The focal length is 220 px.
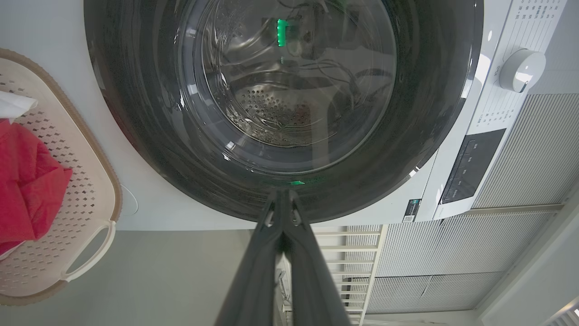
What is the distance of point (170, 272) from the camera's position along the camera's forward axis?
2.753 ft

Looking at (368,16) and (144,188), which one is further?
(144,188)

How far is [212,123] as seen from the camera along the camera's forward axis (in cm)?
37.7

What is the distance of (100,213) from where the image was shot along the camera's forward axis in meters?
0.410

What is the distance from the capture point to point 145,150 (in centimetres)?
34.6

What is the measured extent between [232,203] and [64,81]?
0.348m

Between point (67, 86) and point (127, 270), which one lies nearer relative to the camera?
point (67, 86)

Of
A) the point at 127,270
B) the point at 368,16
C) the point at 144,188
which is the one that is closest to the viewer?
the point at 368,16

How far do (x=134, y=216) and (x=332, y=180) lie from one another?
1.390 feet

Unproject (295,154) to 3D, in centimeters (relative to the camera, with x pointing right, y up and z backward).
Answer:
(1.1, 3.4, -41.7)

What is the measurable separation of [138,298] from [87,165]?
0.510 meters

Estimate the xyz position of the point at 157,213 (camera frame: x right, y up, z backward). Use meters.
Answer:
(-0.276, -0.087, -0.453)

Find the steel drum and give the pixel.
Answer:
(271, 104)

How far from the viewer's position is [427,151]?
329 mm

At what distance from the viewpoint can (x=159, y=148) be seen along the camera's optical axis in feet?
1.147

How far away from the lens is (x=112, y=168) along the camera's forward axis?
0.407 meters

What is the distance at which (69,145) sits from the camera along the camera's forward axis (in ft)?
1.194

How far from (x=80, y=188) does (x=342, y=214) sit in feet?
1.624
